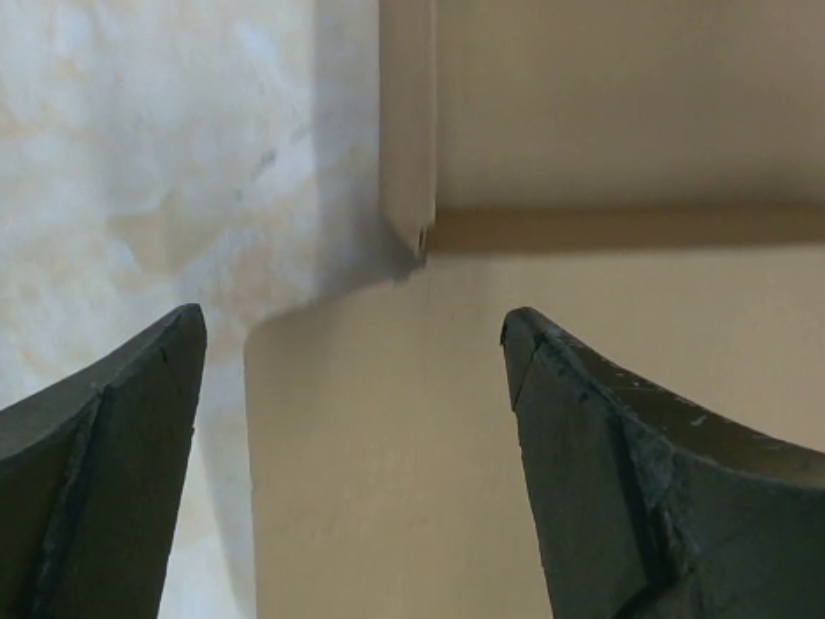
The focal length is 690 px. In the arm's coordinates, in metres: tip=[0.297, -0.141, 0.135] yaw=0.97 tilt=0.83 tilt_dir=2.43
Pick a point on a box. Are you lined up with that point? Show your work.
Box: at (648, 13)
Spot straight below the gripper: (331, 272)
Gap right in the image ≈ 0.127 m
Gap up in the image ≈ 0.101 m
Image right, in the arm's axes = (cos(yaw), sin(yaw)) = (cos(0.97), sin(0.97)) = (0.565, 0.825)
Image up, in the arm's axes = (-sin(yaw), cos(yaw)) = (-0.825, 0.565)
Move = gap right × image right + gap up × image up = 0.127 × (0.565, 0.825) + 0.101 × (-0.825, 0.565) = (-0.012, 0.162) m
Target = tip + move = (0.297, -0.141) + (-0.012, 0.162) = (0.285, 0.021) m
Length of the move = √((-0.012)² + 0.162²) = 0.162 m
Lined up (within 0.02 m)? 0.162 ≥ 0.02, so no
